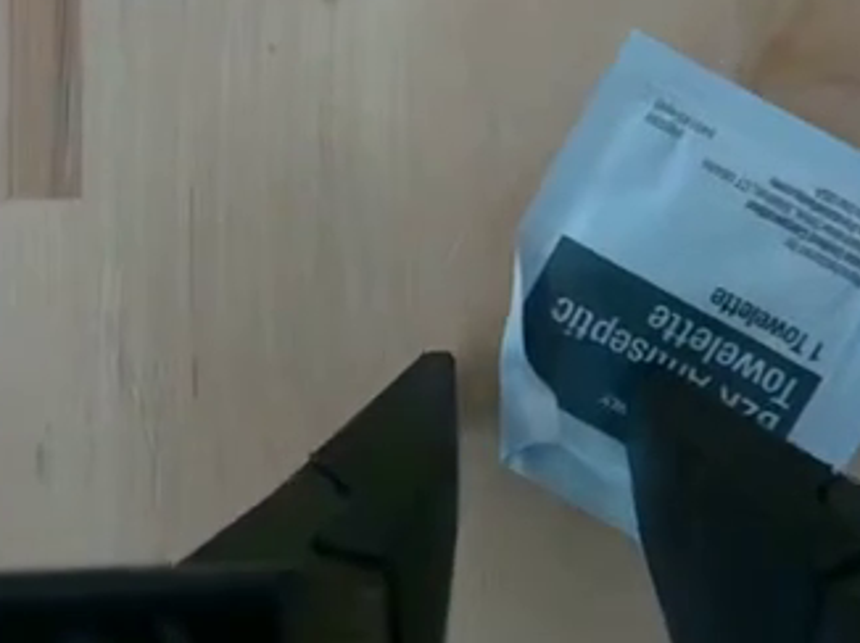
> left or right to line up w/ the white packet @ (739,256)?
My answer: right.
